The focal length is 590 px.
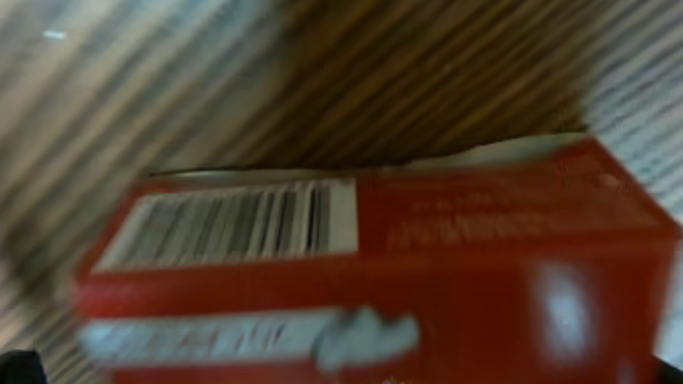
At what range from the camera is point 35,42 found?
3.18 inches

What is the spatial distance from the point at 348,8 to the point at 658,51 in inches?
1.73

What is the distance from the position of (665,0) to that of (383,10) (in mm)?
38

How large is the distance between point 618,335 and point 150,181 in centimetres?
6.8

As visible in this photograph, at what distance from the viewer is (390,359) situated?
0.230 ft

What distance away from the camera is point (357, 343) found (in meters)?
0.069

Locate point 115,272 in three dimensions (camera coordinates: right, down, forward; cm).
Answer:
(-2.7, 0.9, 6.9)

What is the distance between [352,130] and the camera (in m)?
0.089

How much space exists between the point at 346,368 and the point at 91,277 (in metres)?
0.032

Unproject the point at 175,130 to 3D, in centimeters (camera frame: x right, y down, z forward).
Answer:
(-2.5, -0.9, 8.8)

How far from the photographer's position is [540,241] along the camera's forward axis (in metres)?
0.066

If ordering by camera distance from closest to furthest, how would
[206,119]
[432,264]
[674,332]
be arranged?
[432,264]
[206,119]
[674,332]

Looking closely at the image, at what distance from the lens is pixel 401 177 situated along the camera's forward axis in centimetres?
8.3

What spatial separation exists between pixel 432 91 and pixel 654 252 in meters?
0.036

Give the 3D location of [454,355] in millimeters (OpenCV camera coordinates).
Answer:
(13, 19, 70)

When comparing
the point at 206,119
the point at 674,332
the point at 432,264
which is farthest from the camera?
the point at 674,332

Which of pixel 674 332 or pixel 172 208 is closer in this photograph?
pixel 172 208

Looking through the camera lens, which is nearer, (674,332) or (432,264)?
(432,264)

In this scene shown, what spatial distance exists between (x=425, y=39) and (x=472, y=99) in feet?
0.039

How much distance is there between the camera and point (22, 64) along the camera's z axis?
8.2 centimetres

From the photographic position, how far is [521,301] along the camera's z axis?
0.220ft

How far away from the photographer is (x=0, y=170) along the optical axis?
3.58 inches

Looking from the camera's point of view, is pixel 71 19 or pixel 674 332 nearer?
pixel 71 19
